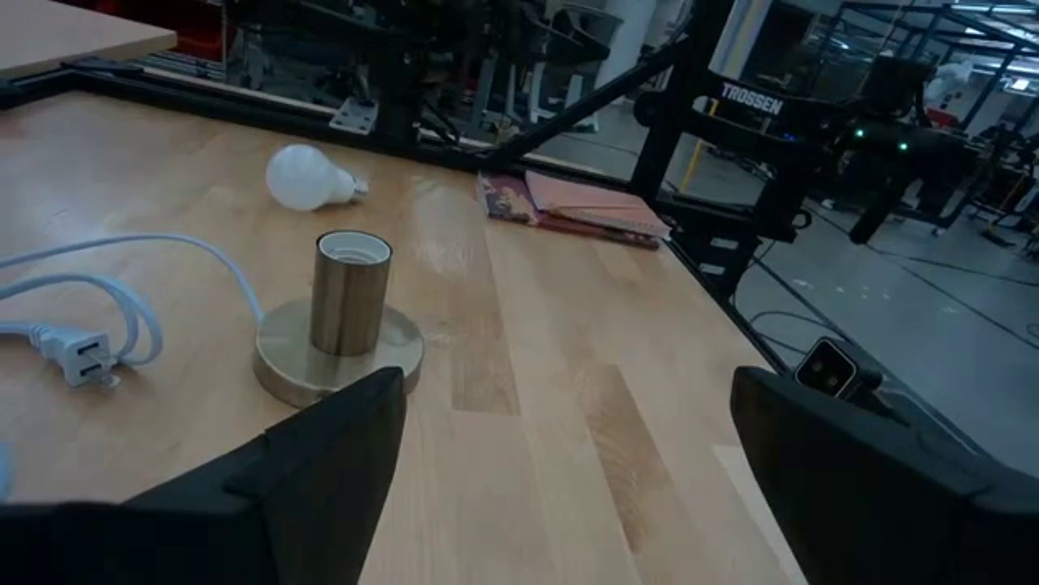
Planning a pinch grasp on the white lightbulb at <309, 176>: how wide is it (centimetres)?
It's about 7.4 cm across.
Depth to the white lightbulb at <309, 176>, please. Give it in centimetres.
About 47.3 cm.
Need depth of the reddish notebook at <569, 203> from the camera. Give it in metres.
The camera is 0.642 m from the reddish notebook at <569, 203>.
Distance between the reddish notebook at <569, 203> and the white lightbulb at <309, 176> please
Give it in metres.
Roughly 0.301 m.
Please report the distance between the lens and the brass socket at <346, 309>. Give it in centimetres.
Looks like 29.8 cm.
